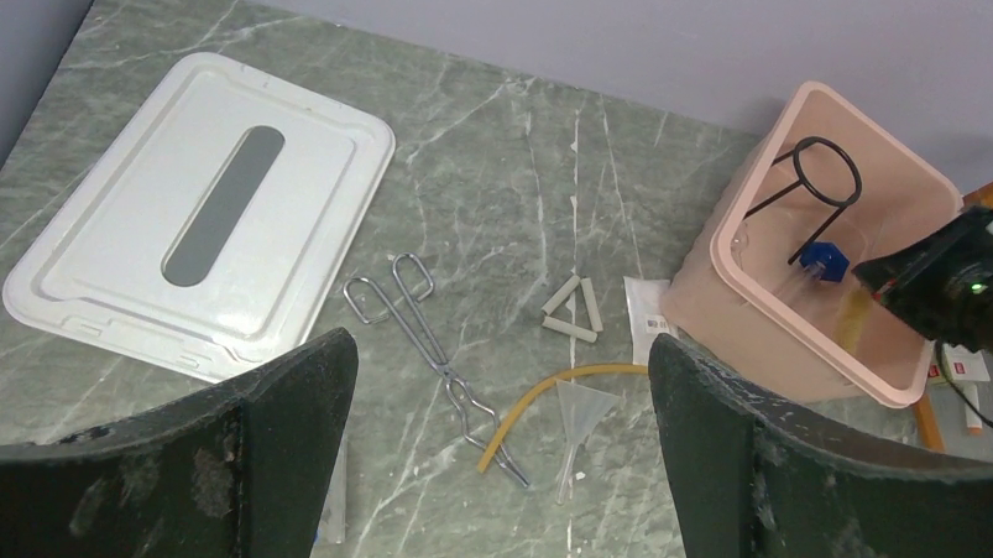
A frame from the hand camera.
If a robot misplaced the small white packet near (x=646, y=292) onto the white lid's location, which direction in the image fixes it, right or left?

Right

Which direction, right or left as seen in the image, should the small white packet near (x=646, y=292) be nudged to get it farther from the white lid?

Right

